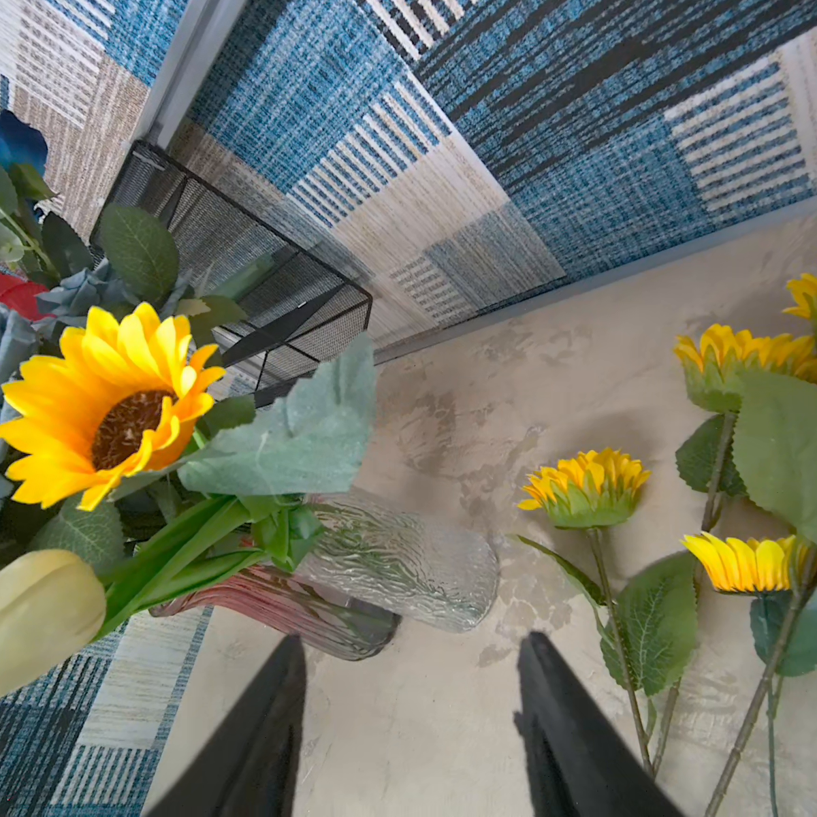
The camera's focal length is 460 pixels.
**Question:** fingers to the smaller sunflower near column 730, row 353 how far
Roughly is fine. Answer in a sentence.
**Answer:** The gap between the jaw tips and the smaller sunflower near column 730, row 353 is about 28 cm.

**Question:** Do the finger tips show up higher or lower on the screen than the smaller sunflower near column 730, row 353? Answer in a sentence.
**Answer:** In the picture, the finger tips appear lower than the smaller sunflower near column 730, row 353.

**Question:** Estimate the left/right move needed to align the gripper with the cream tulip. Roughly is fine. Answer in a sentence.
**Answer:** The left-right offset of the cream tulip with respect to the end effector is 11 cm to the left.

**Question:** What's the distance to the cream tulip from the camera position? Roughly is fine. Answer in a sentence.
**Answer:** The estimated depth of the cream tulip from the camera is 13 cm.

